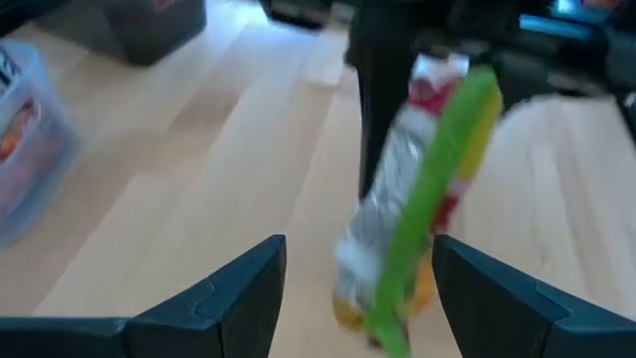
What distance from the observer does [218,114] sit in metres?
0.351

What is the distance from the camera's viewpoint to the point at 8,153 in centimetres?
23.8

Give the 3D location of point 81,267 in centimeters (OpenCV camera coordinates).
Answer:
(-16.8, 6.3, 24.7)

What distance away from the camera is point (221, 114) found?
1.152 feet

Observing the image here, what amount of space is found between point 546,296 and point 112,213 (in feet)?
0.968

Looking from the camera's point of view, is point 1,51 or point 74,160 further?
point 74,160

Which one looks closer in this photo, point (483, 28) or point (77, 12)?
point (483, 28)

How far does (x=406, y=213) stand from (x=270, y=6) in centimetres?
11.4

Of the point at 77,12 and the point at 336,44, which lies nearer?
the point at 77,12

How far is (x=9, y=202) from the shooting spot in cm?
24.2

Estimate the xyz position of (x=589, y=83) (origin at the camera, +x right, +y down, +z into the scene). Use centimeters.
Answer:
(12.4, -4.3, 15.4)

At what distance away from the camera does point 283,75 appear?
1.303 feet

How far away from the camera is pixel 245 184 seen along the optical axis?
0.300 metres

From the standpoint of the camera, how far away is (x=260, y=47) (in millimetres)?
429

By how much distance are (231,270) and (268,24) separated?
45.0 cm

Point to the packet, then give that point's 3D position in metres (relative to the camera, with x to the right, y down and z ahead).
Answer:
[415,215], at (0.039, 0.015, 0.137)

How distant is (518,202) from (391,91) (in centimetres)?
21.5

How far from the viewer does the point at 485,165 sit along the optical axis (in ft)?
1.087
